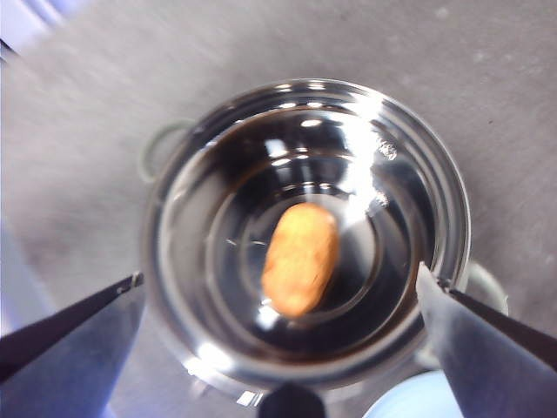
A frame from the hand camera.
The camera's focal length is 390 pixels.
Is the orange-brown potato at <302, 258> beyond where the jaws end up after a 3 in advance along their pointing direction?
[1] No [2] Yes
Answer:
2
State the lateral offset of the orange-brown potato at <302, 258> with respect to the gripper tips.
Answer:
right 0.5 in
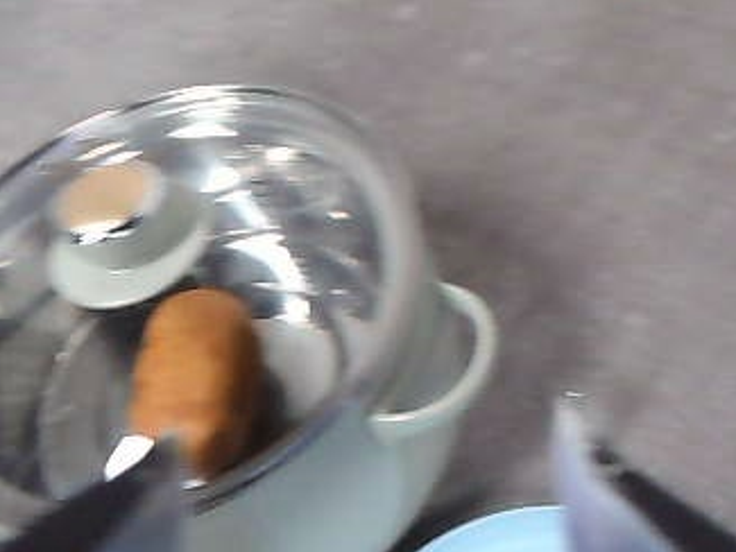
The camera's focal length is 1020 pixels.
Is the potato at <195, 374> beyond where the jaws end up after a 20 in advance along their pointing direction?
[1] Yes [2] No
Answer:
2
State the lateral offset of the potato at <195, 374> with respect to the gripper tips.
[1] right 3.2 in [2] left 3.2 in
Answer:
2
